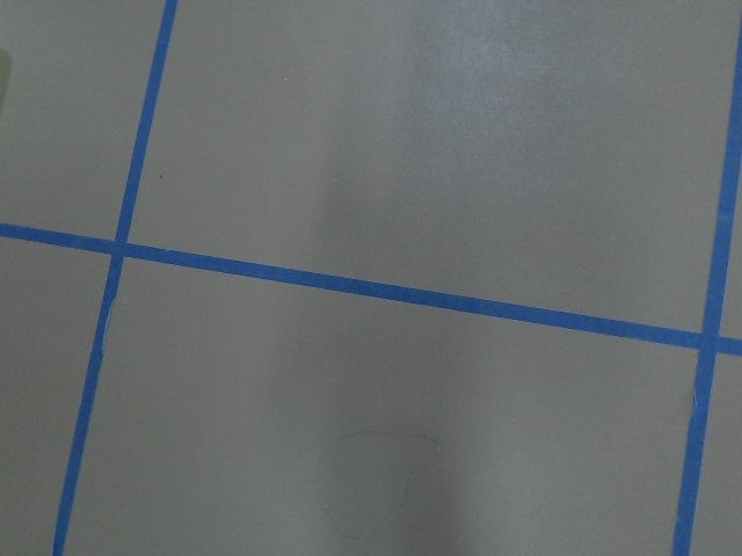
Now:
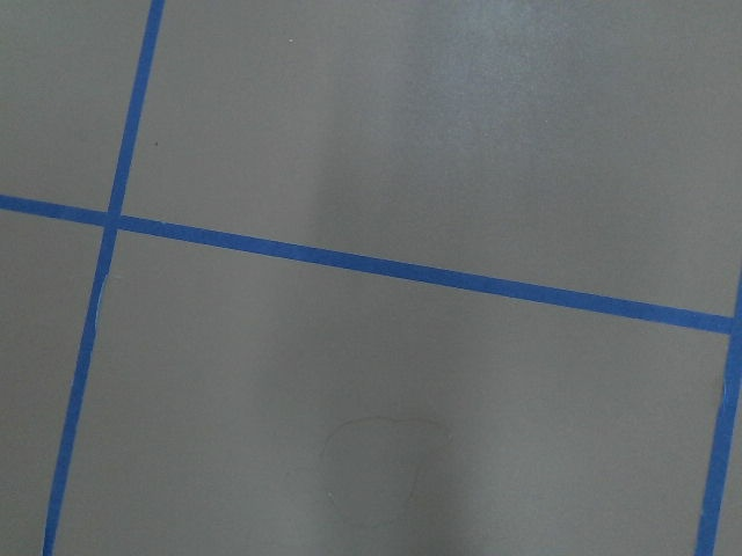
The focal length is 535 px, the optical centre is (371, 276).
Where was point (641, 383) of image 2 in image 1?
[617, 396]
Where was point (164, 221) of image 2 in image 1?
[168, 249]
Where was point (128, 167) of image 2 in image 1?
[134, 198]
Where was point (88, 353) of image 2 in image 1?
[96, 374]
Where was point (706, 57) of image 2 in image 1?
[670, 91]
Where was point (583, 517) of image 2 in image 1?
[566, 524]
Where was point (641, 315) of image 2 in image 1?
[616, 332]
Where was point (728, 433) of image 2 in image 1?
[700, 443]
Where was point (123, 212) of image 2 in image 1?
[129, 241]
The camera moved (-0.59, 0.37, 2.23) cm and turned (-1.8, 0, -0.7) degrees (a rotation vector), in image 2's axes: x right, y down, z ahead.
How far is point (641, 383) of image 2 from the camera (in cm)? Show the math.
In image 1: (617, 396)
Lens distortion: small
Corrected for the turn = (617, 396) rotated by (1.8, 0, 0.7) degrees = (614, 381)
Parallax in x = 614 - 641 = -27 px
Pixels from centre = 614 - 371 = 243 px
Depth = (focal length × move right - pixels from centre × move ahead) / parallax = (535 × (-0.59) - 243 × 2.23) / (-27) = (-315.65 - 541.89) / (-27) = -857.54 / (-27) = 31.8 cm
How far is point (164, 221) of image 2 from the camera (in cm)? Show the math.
In image 1: (168, 249)
Lens distortion: small
Corrected for the turn = (168, 249) rotated by (1.8, 0, 0.7) degrees = (168, 230)
Parallax in y = 230 - 221 = 9 px, too small to triangulate
Depth ≈ 36.2 cm
